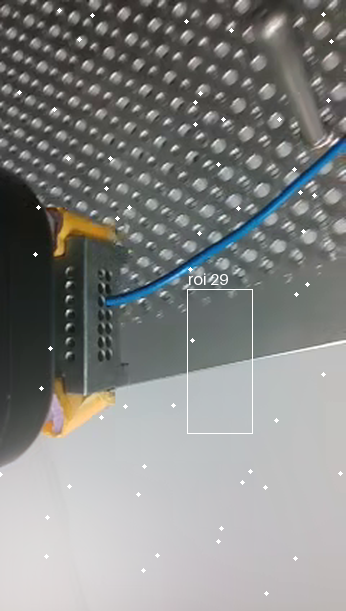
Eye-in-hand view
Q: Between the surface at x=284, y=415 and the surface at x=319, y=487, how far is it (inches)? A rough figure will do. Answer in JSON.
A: {"value_in": 2}
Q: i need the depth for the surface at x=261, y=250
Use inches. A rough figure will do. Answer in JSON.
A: {"value_in": 12}
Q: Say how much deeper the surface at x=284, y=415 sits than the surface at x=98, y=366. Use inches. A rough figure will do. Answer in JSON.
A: {"value_in": 8}
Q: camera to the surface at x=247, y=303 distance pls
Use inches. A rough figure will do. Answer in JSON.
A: {"value_in": 12}
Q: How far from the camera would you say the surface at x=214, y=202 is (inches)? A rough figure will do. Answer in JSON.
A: {"value_in": 12}
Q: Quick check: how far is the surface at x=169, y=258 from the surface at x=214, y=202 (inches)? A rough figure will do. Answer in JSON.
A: {"value_in": 2}
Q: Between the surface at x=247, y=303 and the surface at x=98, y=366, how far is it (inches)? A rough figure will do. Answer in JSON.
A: {"value_in": 8}
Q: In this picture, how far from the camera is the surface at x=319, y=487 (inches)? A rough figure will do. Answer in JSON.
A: {"value_in": 12}
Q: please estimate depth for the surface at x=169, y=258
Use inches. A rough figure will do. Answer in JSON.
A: {"value_in": 13}
